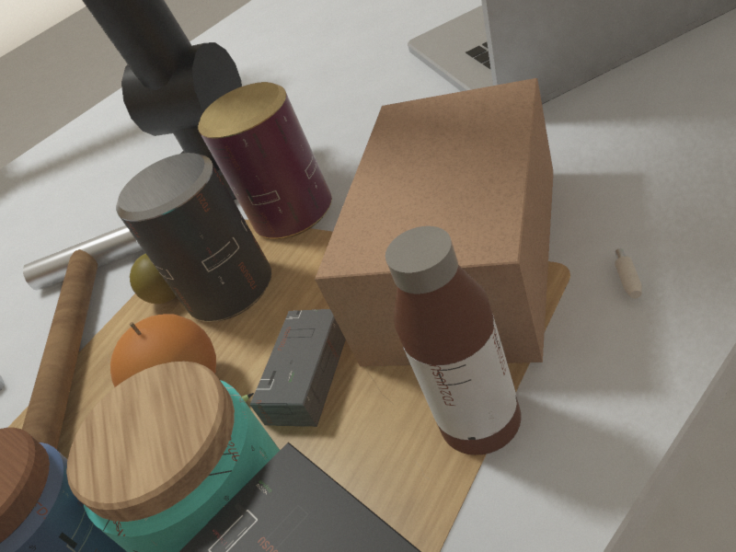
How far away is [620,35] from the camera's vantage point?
22.48 inches

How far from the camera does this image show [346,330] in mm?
411

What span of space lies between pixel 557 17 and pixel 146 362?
1.323 feet

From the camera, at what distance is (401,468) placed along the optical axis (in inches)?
14.59

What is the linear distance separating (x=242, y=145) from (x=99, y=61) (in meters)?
3.417

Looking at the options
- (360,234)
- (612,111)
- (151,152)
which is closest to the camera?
(360,234)

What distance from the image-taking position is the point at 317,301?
19.50 inches

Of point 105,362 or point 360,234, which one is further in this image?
point 105,362

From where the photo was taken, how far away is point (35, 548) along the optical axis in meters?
0.308

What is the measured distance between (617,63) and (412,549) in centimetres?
48.4

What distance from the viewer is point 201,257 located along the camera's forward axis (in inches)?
18.51

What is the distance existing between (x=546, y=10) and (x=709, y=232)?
0.219 metres

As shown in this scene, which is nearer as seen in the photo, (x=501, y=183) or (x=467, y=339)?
(x=467, y=339)

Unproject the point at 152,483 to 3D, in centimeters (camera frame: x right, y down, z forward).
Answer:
(-9.4, 9.1, 29.5)

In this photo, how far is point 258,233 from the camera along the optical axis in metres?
0.572

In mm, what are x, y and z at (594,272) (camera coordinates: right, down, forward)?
(145, -2, 430)

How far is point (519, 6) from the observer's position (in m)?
0.513
